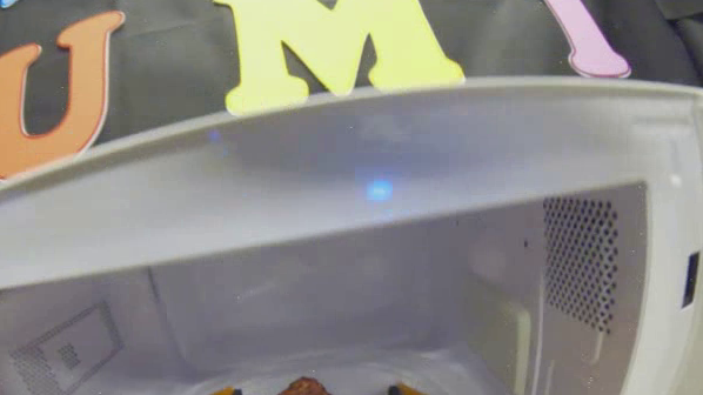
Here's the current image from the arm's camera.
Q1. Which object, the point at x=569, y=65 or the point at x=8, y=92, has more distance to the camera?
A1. the point at x=569, y=65

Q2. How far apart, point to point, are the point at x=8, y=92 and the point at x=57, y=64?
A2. 107 millimetres

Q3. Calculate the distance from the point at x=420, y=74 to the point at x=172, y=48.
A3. 377 millimetres

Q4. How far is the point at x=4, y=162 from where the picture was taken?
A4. 392 millimetres

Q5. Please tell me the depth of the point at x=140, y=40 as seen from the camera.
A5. 471 millimetres

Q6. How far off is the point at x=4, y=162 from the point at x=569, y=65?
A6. 965 millimetres

